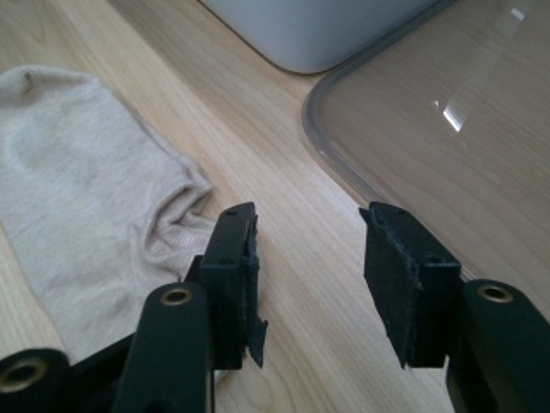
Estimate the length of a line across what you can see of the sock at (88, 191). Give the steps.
Physical span: about 8.5 cm
Edge pixels: (8, 235), (171, 147)
Apparent span = sqrt((171 - 8)^2 + (235 - 147)^2) = 185 px
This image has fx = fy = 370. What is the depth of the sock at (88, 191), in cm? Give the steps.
Depth = focal length * physical span / apparent span = 370 * 8.5 / 185 = 17.0 cm
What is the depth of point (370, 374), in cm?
14.8
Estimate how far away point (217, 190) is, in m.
0.19
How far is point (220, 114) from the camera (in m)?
0.20
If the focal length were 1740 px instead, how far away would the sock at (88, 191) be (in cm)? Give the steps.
Depth = focal length * physical span / apparent span = 1740 * 8.5 / 185 = 79.9 cm
